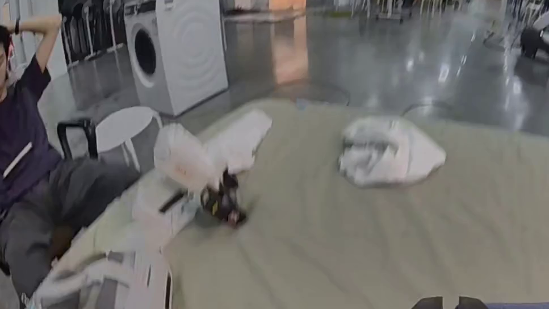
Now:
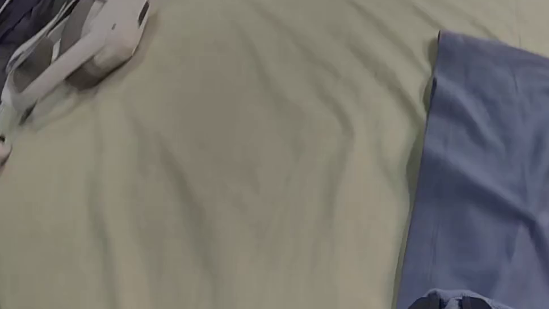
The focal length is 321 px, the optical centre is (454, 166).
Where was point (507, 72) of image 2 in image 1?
out of view
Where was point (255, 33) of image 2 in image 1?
out of view
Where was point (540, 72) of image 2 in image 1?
out of view
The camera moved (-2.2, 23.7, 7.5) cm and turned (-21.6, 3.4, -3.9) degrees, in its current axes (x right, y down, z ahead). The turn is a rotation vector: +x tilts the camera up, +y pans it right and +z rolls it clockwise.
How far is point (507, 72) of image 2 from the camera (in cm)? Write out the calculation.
Match in image 1: out of view, so can't triangulate
Depth by eye ≈ 35.8 cm
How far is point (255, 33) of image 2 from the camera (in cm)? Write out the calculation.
Match in image 1: out of view, so can't triangulate
Depth by eye ≈ 32.2 cm
